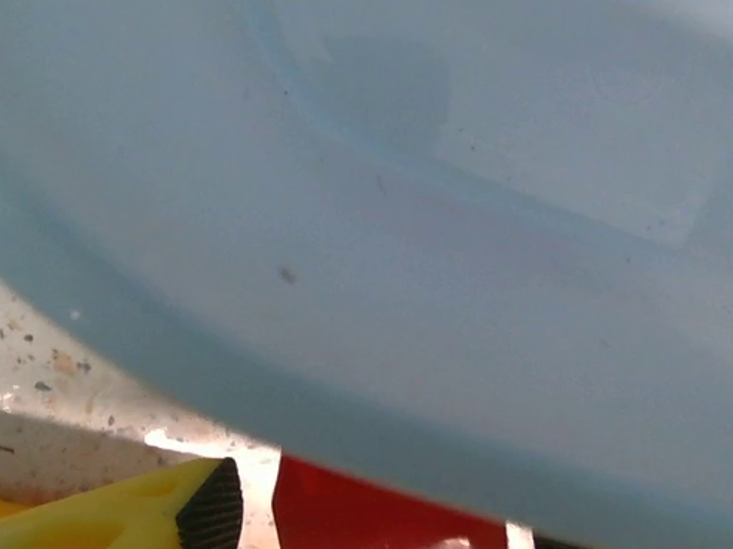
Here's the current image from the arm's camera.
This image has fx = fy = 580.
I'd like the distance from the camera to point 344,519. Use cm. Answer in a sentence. The distance from the camera to point 344,519 is 8.0 cm.
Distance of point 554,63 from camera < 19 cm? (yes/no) yes
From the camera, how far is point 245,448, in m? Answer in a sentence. Seen from the camera, point 245,448 lies at a depth of 0.110 m.
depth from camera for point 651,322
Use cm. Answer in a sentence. From where the picture was taken, point 651,322 is about 10.5 cm away.
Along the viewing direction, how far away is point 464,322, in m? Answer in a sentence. The camera is separated from point 464,322 by 0.105 m.
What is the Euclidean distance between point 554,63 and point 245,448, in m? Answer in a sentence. The distance from point 554,63 to point 245,448 is 0.087 m.
